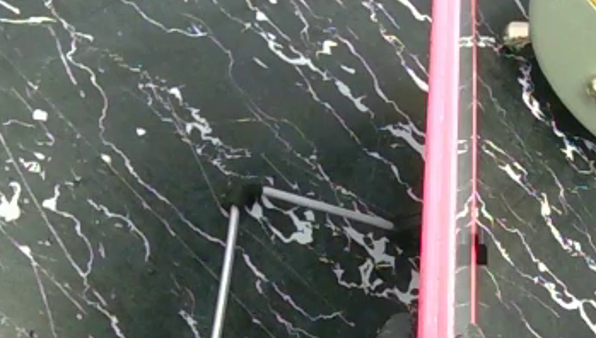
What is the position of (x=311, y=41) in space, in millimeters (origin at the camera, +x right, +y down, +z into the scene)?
(12, -86, 525)

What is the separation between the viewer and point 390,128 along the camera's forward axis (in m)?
0.518

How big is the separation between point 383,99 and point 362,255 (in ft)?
0.434

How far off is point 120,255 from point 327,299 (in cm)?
11.4

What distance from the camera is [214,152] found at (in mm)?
437

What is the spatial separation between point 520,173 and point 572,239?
6.9cm

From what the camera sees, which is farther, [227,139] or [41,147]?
[227,139]

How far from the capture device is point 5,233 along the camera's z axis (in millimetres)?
361

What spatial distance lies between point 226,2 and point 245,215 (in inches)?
6.06

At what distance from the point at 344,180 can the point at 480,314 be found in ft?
0.414

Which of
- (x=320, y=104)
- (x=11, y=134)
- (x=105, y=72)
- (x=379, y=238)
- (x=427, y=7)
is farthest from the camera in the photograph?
(x=427, y=7)

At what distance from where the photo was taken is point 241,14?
0.504 meters

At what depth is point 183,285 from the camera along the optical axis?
15.21 inches

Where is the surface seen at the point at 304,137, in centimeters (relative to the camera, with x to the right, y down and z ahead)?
(0.7, -1.9, 47.6)

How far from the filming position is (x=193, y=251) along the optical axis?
398 mm

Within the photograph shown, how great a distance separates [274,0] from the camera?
525mm

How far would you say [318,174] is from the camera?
1.524 ft

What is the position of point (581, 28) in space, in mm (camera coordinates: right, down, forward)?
(227, -114, 573)

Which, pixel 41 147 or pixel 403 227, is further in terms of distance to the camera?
pixel 403 227

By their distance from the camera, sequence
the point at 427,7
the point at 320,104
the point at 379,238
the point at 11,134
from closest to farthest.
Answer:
the point at 11,134, the point at 379,238, the point at 320,104, the point at 427,7

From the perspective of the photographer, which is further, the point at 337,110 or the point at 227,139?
the point at 337,110

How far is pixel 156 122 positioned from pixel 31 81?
6.3 cm

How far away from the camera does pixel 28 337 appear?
1.116 feet
